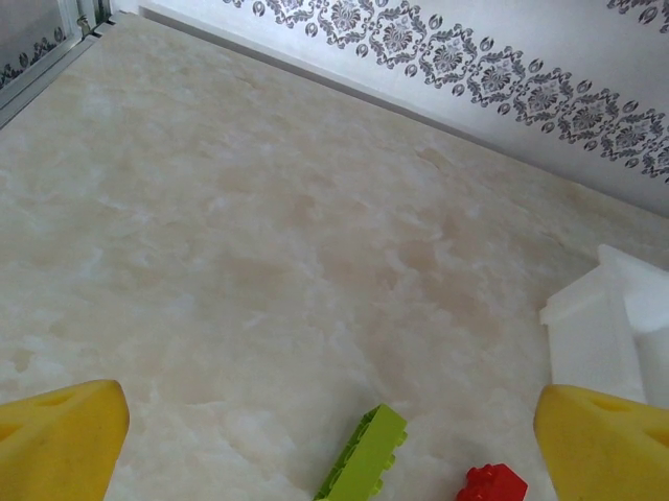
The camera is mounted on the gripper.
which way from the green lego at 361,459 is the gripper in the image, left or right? left
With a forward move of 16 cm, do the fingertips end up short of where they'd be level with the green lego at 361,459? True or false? false
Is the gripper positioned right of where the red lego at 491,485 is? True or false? false
